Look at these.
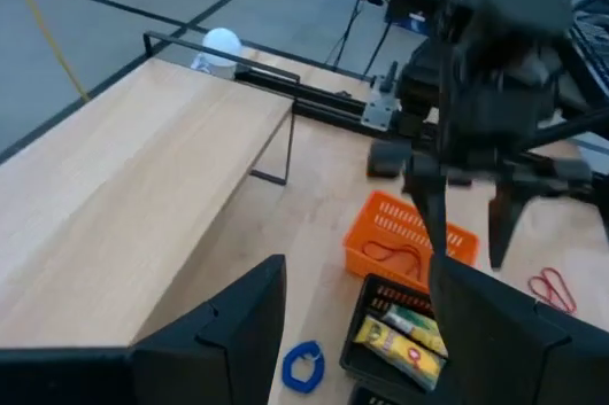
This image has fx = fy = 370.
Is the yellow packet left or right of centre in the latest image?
right
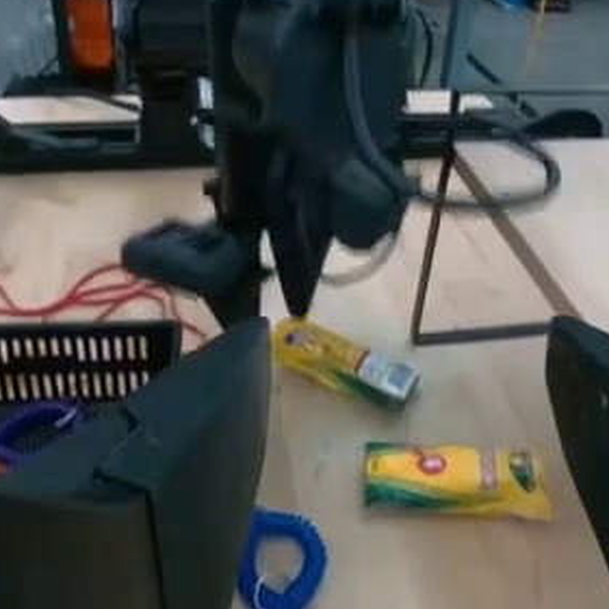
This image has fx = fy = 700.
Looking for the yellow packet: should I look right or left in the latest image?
right
